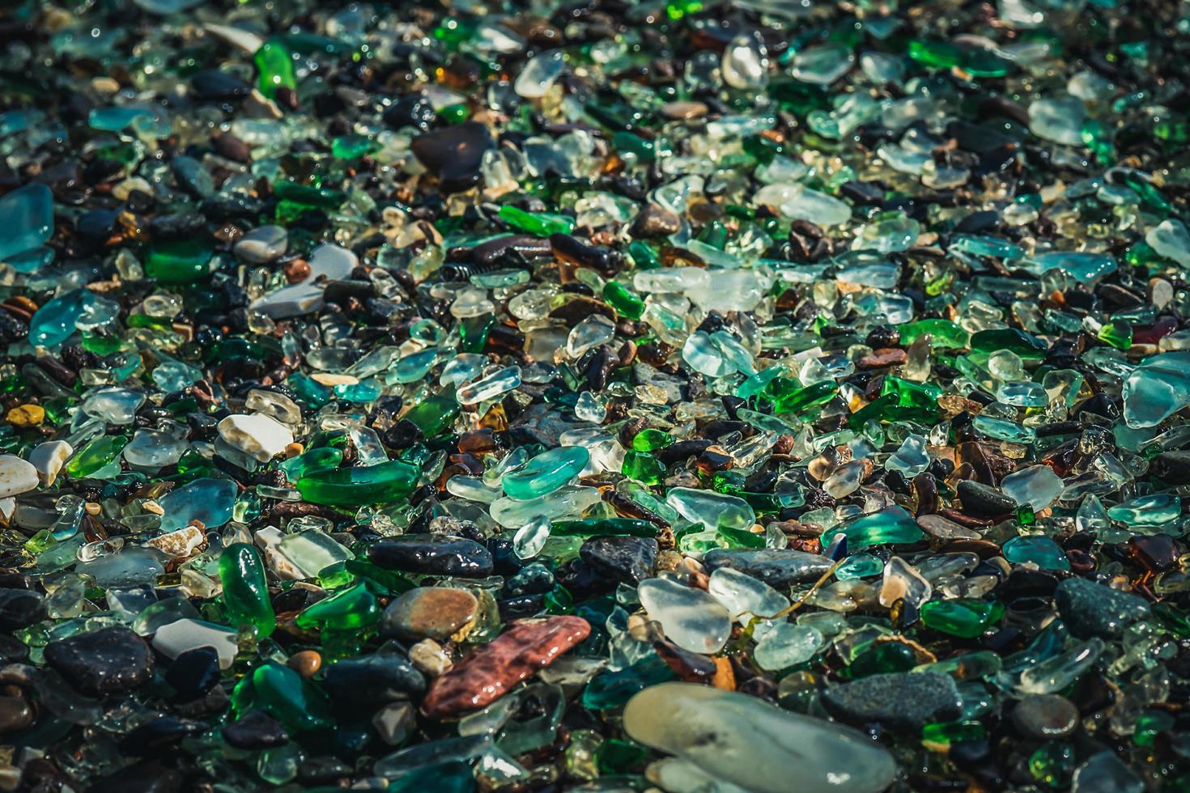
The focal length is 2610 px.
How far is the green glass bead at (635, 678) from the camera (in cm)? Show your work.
Endpoints: (583, 704), (666, 663)
Physical span ≈ 2.4 cm
Span in pixels = √((666 − 583)² + (704 − 663)²) = 93 px
Depth = focal length × physical span / span in pixels = 2610 × 2.4 / 93 = 67.4 cm
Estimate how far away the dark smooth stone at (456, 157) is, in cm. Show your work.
Endpoints: (411, 146), (492, 146)
Physical span ≈ 2.7 cm
Span in pixels = 492 − 411 = 81 px
Depth = focal length × physical span / span in pixels = 2610 × 2.7 / 81 = 87.0 cm
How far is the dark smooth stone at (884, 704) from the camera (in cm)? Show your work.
Endpoints: (824, 703), (961, 697)
Physical span ≈ 3.5 cm
Span in pixels = √((961 − 824)² + (703 − 697)²) = 137 px
Depth = focal length × physical span / span in pixels = 2610 × 3.5 / 137 = 66.7 cm
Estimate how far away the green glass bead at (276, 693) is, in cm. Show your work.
Endpoints: (233, 690), (334, 723)
Physical span ≈ 2.8 cm
Span in pixels = √((334 − 233)² + (723 − 690)²) = 106 px
Depth = focal length × physical span / span in pixels = 2610 × 2.8 / 106 = 68.9 cm
